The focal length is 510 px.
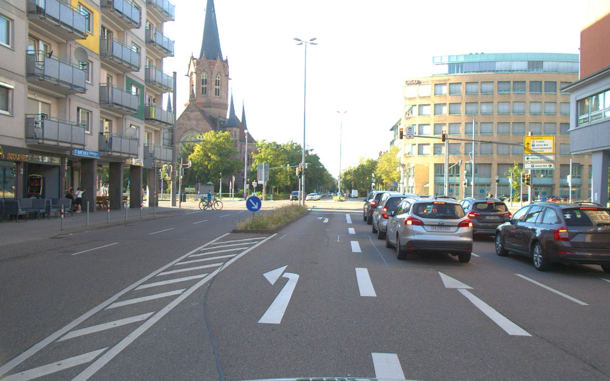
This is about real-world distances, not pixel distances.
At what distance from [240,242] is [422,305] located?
9.25 metres

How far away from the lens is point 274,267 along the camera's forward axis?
422 inches

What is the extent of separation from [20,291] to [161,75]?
34.2 metres

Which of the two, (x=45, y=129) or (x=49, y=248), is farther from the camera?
(x=45, y=129)

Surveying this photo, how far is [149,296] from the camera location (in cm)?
764

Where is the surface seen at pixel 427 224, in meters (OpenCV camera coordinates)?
(2.73, 0.82, 11.88)

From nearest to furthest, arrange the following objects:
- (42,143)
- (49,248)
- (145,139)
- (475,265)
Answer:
(475,265) < (49,248) < (42,143) < (145,139)

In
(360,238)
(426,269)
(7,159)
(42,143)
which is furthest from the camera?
(42,143)

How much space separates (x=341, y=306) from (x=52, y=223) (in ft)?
64.2

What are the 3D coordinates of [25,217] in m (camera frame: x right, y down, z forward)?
(-13.47, 1.35, 24.26)

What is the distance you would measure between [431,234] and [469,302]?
13.6 ft

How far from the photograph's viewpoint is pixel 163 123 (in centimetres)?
4060

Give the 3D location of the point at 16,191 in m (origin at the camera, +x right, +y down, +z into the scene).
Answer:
(-13.54, 0.19, 23.64)

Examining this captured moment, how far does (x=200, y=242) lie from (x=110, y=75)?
2237cm

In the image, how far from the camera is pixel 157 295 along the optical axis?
7.63m

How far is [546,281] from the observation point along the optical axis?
32.5 feet

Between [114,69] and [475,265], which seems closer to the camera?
[475,265]

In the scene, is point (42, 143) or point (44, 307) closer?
point (44, 307)

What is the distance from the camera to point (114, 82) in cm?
3451

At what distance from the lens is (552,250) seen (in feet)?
35.8

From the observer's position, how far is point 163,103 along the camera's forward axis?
42.8 m

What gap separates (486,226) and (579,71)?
1976 cm

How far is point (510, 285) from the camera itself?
9.35m
